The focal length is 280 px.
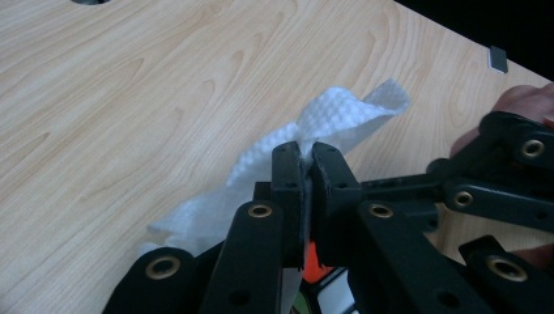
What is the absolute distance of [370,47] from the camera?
0.323m

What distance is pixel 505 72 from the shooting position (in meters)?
0.350

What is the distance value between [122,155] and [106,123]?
0.032 metres

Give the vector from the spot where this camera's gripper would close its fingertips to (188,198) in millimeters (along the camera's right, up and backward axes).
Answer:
(-72, -22, -88)

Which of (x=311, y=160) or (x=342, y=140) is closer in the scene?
(x=311, y=160)

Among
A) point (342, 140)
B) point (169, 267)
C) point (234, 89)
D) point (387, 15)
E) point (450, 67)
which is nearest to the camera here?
point (169, 267)

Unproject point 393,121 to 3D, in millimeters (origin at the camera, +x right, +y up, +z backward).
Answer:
(113, 35, -274)

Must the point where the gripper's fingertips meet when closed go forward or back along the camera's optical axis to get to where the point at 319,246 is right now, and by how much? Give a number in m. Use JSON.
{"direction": "back", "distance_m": 0.033}

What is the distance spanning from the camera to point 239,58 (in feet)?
0.908

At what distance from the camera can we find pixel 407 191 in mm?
96

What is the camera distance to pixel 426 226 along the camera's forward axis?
93mm

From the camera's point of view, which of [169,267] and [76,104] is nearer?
[169,267]

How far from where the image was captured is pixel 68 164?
19.8 cm

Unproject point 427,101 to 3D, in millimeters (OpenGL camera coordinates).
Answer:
(159, 59, -297)

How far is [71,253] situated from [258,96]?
18.0 cm

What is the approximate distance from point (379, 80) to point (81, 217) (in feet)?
0.947

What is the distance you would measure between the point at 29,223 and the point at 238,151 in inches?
5.59

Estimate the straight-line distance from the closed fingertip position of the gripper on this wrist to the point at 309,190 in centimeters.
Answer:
2.2

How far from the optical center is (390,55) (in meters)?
0.323

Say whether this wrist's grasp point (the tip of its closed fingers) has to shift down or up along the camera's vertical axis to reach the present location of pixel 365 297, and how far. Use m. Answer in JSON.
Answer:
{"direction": "down", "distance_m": 0.025}

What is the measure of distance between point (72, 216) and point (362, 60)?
0.297m

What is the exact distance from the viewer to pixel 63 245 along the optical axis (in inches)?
6.83

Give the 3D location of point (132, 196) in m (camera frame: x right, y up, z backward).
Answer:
(-0.100, -0.027, -0.195)

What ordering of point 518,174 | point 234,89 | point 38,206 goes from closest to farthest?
1. point 518,174
2. point 38,206
3. point 234,89

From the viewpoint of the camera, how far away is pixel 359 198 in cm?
7.6

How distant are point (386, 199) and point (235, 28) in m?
0.268

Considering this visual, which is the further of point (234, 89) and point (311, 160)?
point (234, 89)
